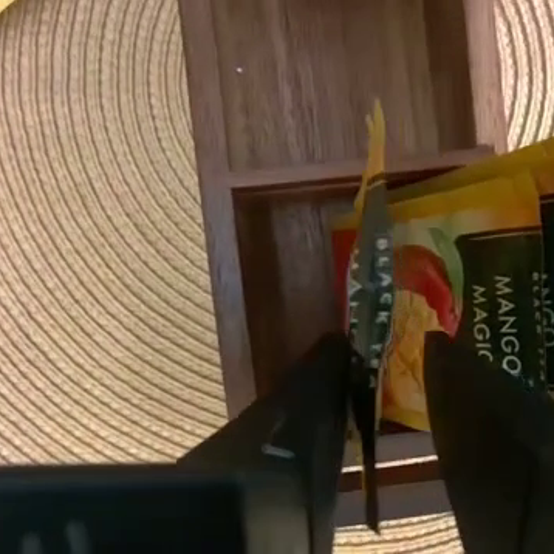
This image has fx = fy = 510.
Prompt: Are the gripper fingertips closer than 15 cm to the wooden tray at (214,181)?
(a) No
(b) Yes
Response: (b) Yes

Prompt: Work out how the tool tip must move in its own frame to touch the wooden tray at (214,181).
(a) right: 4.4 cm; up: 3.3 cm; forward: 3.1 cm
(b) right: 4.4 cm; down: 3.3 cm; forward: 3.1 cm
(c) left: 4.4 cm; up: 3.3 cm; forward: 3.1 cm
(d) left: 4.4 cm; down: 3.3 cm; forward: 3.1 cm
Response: (c) left: 4.4 cm; up: 3.3 cm; forward: 3.1 cm

